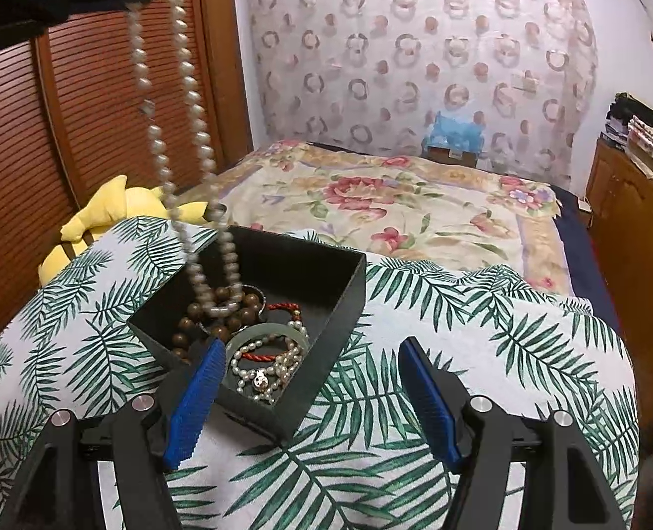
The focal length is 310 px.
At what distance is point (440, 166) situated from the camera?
3.927ft

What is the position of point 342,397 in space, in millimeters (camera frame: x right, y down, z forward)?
(11, 89, 192)

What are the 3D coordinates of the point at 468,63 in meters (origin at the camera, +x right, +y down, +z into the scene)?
(0.872, -1.208, 1.390)

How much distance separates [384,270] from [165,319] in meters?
0.199

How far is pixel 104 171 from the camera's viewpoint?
783 millimetres

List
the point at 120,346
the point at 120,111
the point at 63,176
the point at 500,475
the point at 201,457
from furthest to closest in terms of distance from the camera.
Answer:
the point at 120,111
the point at 63,176
the point at 120,346
the point at 201,457
the point at 500,475

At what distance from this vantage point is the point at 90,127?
677mm

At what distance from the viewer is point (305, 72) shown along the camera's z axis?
1804 mm

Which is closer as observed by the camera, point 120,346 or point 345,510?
point 345,510

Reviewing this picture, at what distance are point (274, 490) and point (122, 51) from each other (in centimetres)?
120.3

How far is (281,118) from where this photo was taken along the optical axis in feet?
6.908

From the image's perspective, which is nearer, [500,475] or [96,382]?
[500,475]

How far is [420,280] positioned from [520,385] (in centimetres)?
13.3

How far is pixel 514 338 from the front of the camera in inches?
8.33

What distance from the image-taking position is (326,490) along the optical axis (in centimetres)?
14.2

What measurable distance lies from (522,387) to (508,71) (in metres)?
1.922

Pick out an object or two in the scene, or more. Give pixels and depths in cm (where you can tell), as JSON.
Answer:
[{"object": "pearl necklace", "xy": [190, 80]}, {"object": "brown wooden bead bracelet", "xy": [220, 332]}, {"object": "red cord", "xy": [284, 306]}, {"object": "palm-leaf patterned cloth", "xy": [413, 328], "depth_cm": 23.2}, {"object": "pale green bangle", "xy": [264, 333]}, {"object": "floral bed", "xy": [388, 209], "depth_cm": 96.0}]

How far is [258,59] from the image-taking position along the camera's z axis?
1.847 meters
